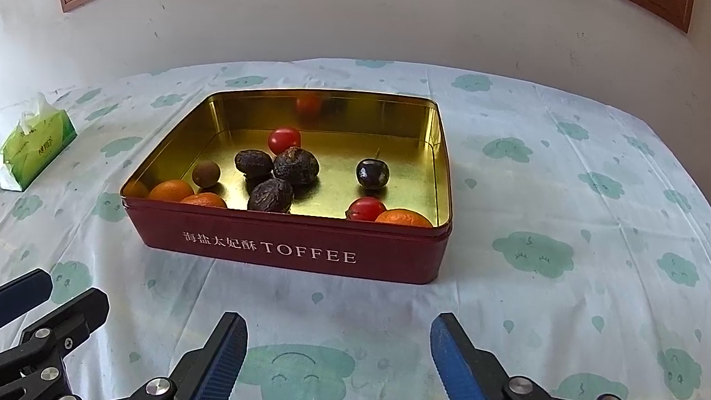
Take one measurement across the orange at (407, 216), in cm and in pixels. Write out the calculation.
Physical span ~ 3.0 cm
Endpoints: (380, 214), (427, 219)
Span in pixels = sqrt((427 - 380)**2 + (219 - 214)**2) = 47 px
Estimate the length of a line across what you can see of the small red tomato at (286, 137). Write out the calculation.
Physical span ~ 3.1 cm
Endpoints: (268, 145), (300, 133)
Span in pixels = sqrt((300 - 268)**2 + (145 - 133)**2) = 34 px
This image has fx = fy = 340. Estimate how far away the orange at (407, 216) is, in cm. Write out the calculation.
Depth = focal length * physical span / span in pixels = 340 * 3.0 / 47 = 21.7 cm
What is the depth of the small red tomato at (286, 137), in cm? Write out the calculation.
Depth = focal length * physical span / span in pixels = 340 * 3.1 / 34 = 31.0 cm
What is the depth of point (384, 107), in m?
0.314
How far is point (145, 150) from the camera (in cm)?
35.1
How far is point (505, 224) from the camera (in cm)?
25.2
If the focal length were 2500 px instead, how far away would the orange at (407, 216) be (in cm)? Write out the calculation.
Depth = focal length * physical span / span in pixels = 2500 * 3.0 / 47 = 159.6 cm
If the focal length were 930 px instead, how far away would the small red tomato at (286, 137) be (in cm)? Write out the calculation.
Depth = focal length * physical span / span in pixels = 930 * 3.1 / 34 = 84.8 cm
